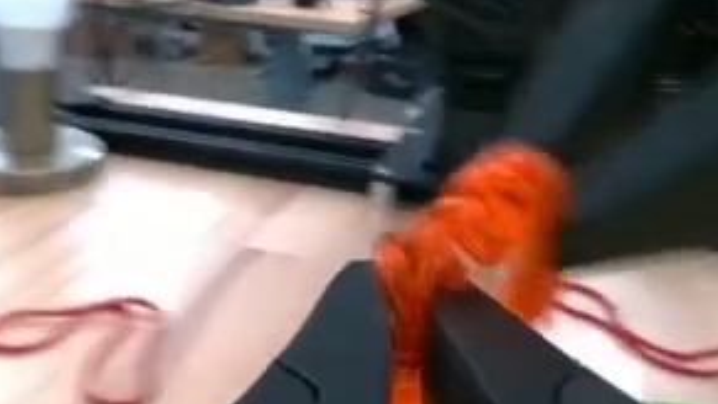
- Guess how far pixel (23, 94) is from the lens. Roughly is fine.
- Roughly 54 cm.
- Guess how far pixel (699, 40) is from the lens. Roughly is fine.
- Roughly 17 cm.
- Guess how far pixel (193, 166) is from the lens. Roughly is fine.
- Roughly 61 cm.
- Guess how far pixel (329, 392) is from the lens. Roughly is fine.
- Roughly 7 cm.
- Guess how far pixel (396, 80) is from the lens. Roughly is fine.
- Roughly 207 cm.
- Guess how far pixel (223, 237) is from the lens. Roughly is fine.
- Roughly 49 cm.
